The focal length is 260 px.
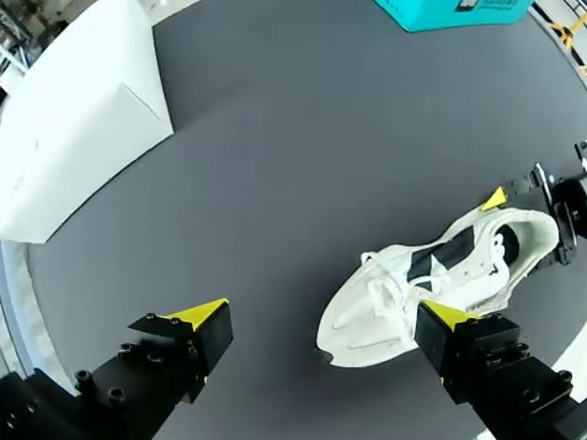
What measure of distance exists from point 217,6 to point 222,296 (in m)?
0.51

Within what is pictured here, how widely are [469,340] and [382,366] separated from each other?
27.2 centimetres

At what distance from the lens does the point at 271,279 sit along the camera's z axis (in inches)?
11.88

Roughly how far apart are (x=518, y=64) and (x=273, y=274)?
61.7cm

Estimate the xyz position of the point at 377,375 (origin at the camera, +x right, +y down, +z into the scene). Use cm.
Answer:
(10.0, 20.1, 27.9)

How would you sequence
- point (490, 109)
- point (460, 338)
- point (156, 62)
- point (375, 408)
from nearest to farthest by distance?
point (460, 338), point (375, 408), point (490, 109), point (156, 62)

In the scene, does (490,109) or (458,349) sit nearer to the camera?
(458,349)

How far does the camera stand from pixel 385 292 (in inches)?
8.80

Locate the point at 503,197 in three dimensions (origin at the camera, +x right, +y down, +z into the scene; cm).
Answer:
(25.0, -2.3, 23.5)

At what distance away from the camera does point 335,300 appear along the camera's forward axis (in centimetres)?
26.7

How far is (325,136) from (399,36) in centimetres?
24.0

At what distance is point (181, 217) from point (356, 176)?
22.8cm

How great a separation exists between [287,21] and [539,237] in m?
0.48

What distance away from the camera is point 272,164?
31.7cm

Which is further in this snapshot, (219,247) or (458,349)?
(219,247)

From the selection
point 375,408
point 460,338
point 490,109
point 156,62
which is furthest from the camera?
point 156,62

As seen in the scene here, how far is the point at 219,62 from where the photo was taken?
13.45 inches

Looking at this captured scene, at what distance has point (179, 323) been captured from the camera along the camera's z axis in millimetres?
81

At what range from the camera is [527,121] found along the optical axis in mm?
297

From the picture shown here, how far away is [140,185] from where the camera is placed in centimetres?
32.7

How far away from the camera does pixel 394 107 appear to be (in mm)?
315

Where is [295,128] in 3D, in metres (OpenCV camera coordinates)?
(0.002, -0.116, 0.320)

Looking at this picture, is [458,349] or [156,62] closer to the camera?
[458,349]
